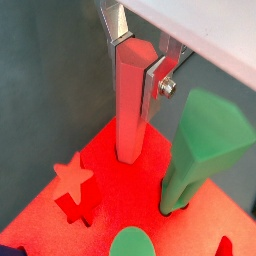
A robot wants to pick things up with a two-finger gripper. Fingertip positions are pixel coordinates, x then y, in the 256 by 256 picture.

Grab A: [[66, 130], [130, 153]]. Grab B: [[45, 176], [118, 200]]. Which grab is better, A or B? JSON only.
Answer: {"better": "B", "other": "misses"}

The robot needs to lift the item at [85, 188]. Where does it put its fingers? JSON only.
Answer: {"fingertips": [[52, 220], [102, 171]]}

